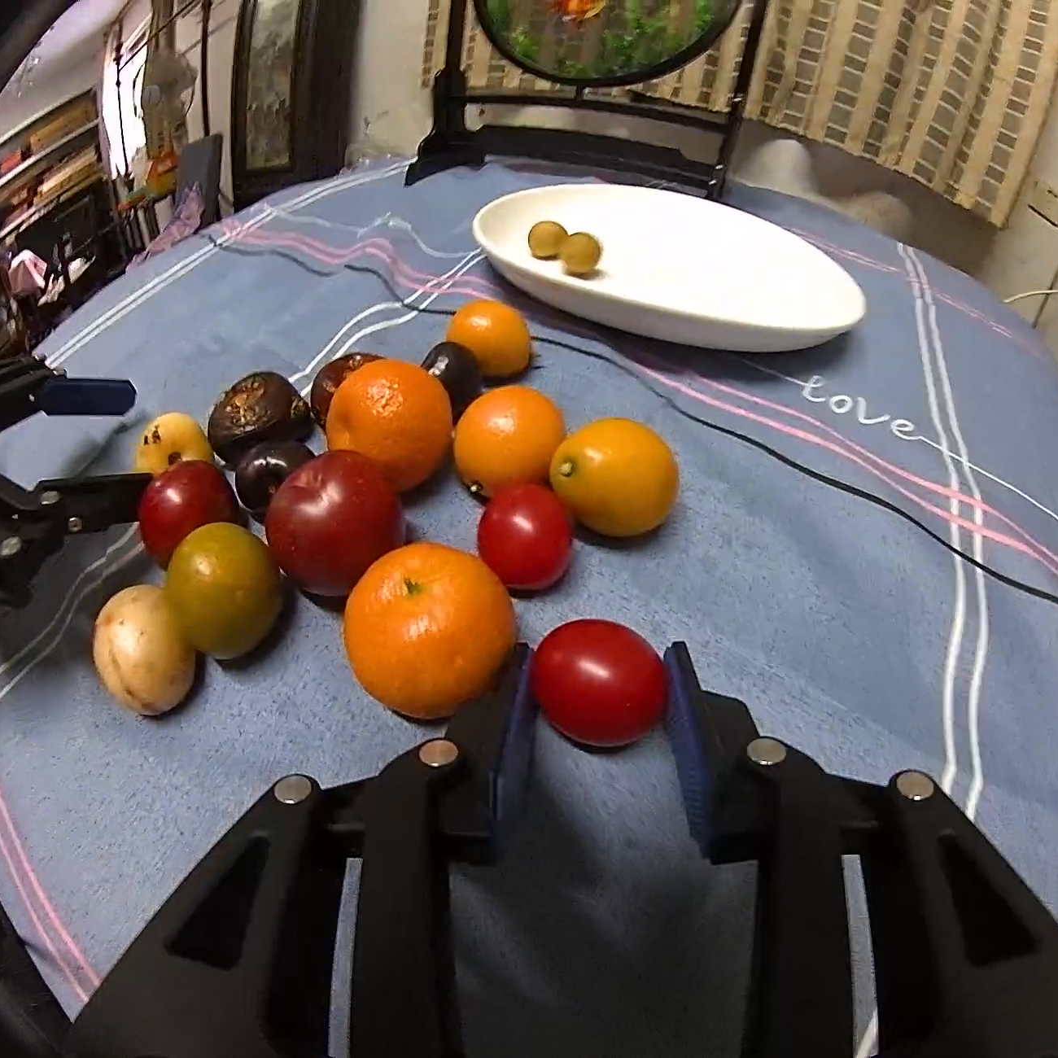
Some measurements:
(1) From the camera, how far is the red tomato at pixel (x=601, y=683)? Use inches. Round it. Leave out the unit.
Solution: 4
